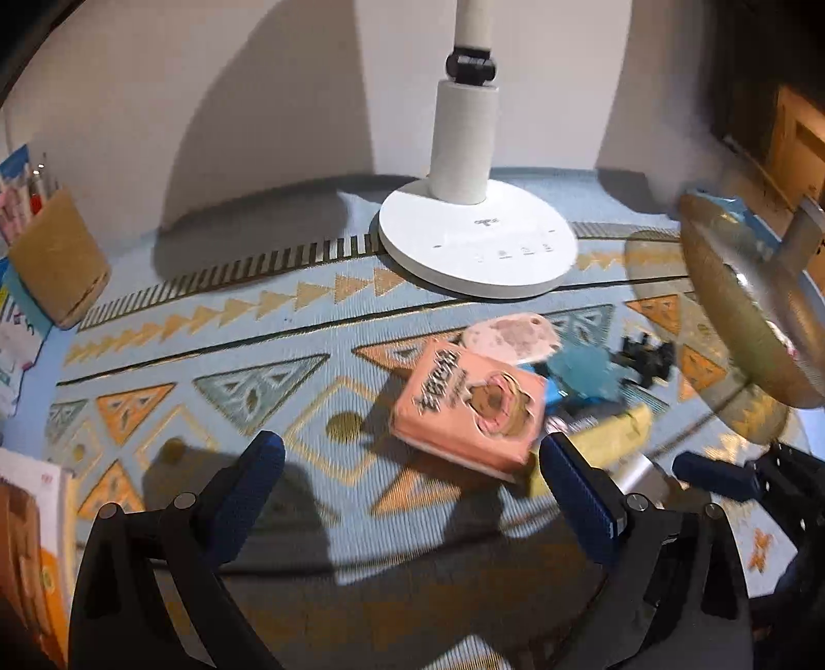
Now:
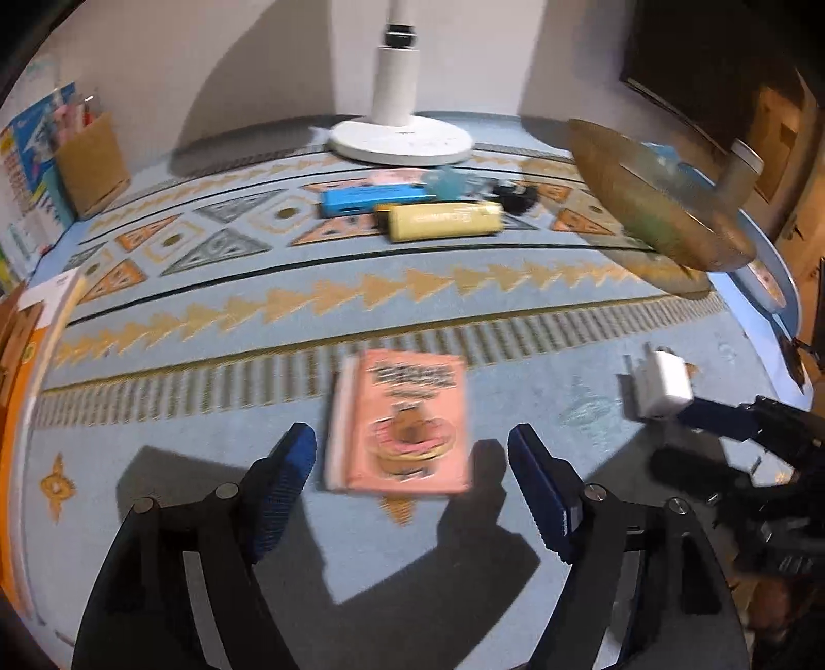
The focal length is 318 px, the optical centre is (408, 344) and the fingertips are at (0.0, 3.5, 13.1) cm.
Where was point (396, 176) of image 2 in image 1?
[505, 341]
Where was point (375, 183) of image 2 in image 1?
[475, 358]
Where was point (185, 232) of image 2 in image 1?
[189, 435]
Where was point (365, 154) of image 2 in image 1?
[439, 277]
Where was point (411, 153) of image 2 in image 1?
[509, 280]
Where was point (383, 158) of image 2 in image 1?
[469, 287]
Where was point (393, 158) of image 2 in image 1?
[483, 288]
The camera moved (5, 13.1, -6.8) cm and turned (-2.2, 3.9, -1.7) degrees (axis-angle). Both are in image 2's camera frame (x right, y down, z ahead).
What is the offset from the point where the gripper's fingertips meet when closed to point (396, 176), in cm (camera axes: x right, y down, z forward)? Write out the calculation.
Same point in image 1: (505, 341)
Lens distortion: too large to triangulate
Estimated depth ≈ 23.4 cm
Right of the camera ≈ -1.0 cm
Down from the camera ≈ -13.8 cm
From the fingertips = (right, down, depth) − fingertips = (-1.0, -13.8, 23.4) − (0.0, 3.5, 13.1) = (-1.0, -17.3, 10.3) cm
Would closing now pinch that exact spot? no
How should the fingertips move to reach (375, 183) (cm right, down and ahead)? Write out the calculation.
Same point in image 1: (475, 358)
Lens distortion: too large to triangulate
Estimated depth ≈ 22.8 cm
Right of the camera ≈ -2.7 cm
Down from the camera ≈ -12.7 cm
From the fingertips = (right, down, depth) − fingertips = (-2.7, -12.7, 22.8) − (0.0, 3.5, 13.1) = (-2.7, -16.2, 9.7) cm
Would closing now pinch that exact spot? no
